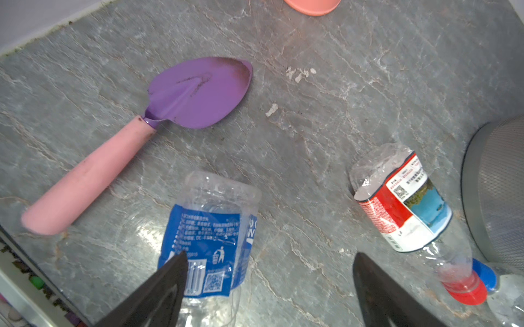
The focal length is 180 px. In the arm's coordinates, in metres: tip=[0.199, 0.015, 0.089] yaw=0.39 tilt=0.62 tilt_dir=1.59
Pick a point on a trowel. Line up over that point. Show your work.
Trowel: pixel (195, 93)
Going straight down, the gripper lands at: (249, 242)
Offset right in the picture ≈ -0.042 m
Offset up in the picture ≈ 0.110 m
Picture right, in the arm's axes = (cos(yaw), sin(yaw)) = (cos(0.39), sin(0.39)) = (0.925, 0.380)
Picture up, in the arm's axes = (-sin(yaw), cos(yaw)) = (-0.380, 0.925)
Move = offset right · picture right + offset up · picture up = -0.042 · (0.925, 0.380) + 0.110 · (-0.380, 0.925) = (-0.081, 0.086) m
New position = tip + move = (0.199, 0.015) + (-0.081, 0.086) = (0.118, 0.101) m
Length of the move = √((-0.081)² + 0.086²) = 0.118 m
Already lined up (within 0.02 m)? 0.118 ≥ 0.02, so no
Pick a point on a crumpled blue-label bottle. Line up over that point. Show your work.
Crumpled blue-label bottle: pixel (209, 235)
Going straight down, the gripper lands at: (249, 242)
Offset right in the picture ≈ -0.027 m
Offset up in the picture ≈ 0.009 m
Picture right, in the arm's axes = (cos(yaw), sin(yaw)) = (cos(0.39), sin(0.39)) = (0.925, 0.380)
Picture up, in the arm's axes = (-sin(yaw), cos(yaw)) = (-0.380, 0.925)
Move = offset right · picture right + offset up · picture up = -0.027 · (0.925, 0.380) + 0.009 · (-0.380, 0.925) = (-0.028, -0.002) m
New position = tip + move = (0.199, 0.015) + (-0.028, -0.002) = (0.171, 0.013) m
Length of the move = √((-0.028)² + (-0.002)²) = 0.028 m
Already lined up (within 0.02 m)? 0.028 ≥ 0.02, so no
